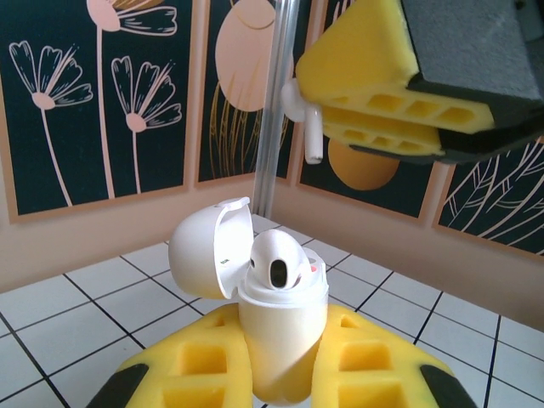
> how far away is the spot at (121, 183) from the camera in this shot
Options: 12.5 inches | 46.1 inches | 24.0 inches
24.0 inches
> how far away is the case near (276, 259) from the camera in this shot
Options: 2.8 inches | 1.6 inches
2.8 inches
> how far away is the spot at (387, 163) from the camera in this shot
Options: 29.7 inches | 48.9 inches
29.7 inches
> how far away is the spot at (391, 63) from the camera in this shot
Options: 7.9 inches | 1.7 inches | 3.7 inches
3.7 inches
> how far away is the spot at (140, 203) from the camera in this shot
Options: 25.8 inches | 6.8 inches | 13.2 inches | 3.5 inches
25.8 inches
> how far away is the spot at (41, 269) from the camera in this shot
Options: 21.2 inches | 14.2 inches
21.2 inches
